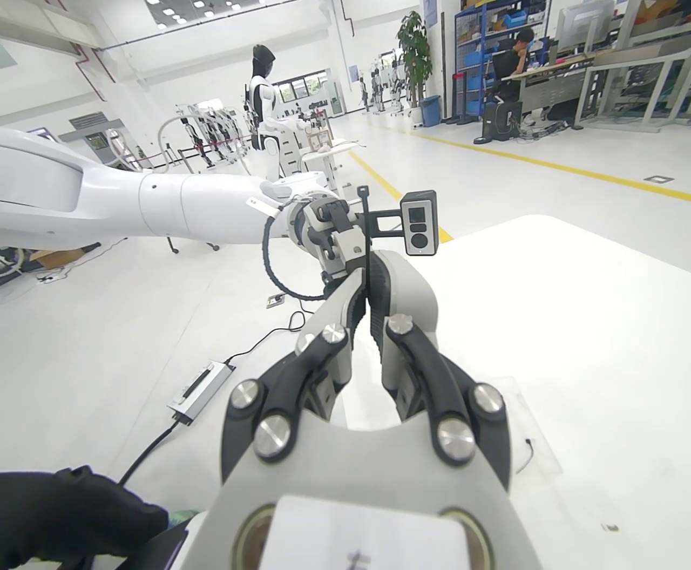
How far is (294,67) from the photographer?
538.9 centimetres

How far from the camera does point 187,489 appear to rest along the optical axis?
2.884 feet

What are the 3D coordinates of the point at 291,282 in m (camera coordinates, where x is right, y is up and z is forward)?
(-0.551, -0.115, 1.781)

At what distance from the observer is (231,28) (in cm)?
488.4

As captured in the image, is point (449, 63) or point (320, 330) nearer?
point (320, 330)

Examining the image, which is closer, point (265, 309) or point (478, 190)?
point (265, 309)

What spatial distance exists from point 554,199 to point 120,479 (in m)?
3.00

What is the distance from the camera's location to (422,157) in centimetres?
360.0

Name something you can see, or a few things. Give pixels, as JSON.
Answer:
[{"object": "zip tie", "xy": [367, 238]}]

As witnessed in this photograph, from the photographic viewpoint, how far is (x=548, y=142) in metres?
2.93

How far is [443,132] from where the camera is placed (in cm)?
437.4

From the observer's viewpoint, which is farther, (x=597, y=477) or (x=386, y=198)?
(x=386, y=198)

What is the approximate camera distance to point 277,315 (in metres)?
1.52

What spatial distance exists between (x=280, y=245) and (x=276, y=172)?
104.7cm

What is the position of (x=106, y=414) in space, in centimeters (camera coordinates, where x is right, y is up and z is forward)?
(-131.8, -75.1, 121.8)

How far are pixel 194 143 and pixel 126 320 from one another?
5186 millimetres

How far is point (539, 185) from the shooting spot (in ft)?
7.07

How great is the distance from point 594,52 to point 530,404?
4.57 metres
